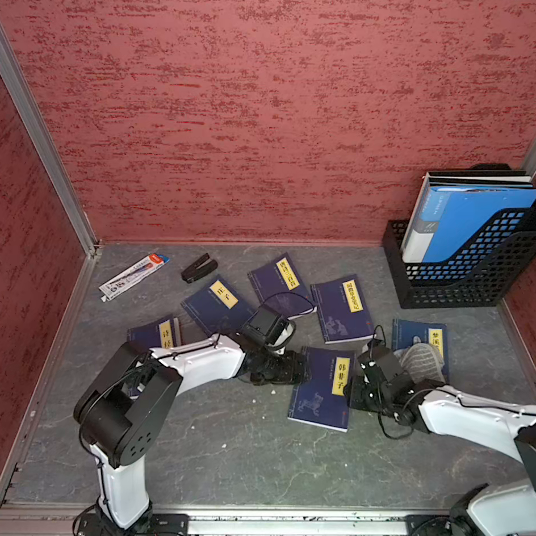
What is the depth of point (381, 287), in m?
1.14
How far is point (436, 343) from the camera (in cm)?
100.8
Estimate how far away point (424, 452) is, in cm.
86.5
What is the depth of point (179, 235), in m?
1.25
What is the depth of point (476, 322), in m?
1.07
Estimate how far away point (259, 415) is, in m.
0.91
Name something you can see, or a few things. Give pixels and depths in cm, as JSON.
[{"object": "black mesh file holder", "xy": [452, 276], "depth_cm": 112.0}, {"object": "blue folder", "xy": [443, 219], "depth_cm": 95.8}, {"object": "dark folders behind blue", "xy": [435, 181], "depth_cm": 94.2}, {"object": "black stapler", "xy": [206, 264], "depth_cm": 116.0}, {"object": "white red pen package", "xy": [149, 263], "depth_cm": 116.5}]
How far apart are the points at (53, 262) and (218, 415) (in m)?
0.59
